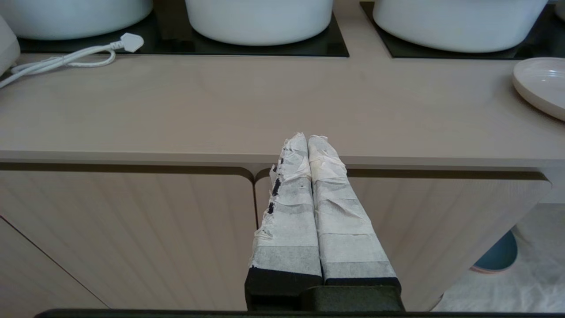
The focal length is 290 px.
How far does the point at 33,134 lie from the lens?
36.6 centimetres

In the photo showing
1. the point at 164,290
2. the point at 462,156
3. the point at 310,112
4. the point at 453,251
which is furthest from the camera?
the point at 164,290

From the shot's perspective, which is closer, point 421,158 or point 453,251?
point 421,158

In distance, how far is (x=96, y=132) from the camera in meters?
0.369

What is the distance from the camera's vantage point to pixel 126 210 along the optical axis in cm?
41.8

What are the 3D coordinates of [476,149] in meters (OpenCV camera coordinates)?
(0.240, -0.016, 0.357)

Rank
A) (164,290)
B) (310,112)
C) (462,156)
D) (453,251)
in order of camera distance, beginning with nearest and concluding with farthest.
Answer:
(462,156) → (310,112) → (453,251) → (164,290)

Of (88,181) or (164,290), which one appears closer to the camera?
(88,181)

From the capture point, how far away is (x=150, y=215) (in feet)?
1.398

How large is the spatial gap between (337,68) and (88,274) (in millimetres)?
625

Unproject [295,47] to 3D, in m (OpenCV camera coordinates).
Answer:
(0.022, -0.223, 0.559)

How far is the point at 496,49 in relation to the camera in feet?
1.757

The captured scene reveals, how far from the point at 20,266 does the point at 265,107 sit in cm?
57.2

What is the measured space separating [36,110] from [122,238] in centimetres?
22.6

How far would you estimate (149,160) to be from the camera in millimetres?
357

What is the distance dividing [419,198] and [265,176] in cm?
21.2

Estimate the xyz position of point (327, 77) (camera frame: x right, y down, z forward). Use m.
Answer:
(0.072, -0.142, 0.482)

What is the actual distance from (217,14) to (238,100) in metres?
0.206

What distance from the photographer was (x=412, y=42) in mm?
579

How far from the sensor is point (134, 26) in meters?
0.617

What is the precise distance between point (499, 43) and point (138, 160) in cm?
63.9

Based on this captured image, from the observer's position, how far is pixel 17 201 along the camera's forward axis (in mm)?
408

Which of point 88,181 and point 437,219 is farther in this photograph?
point 437,219
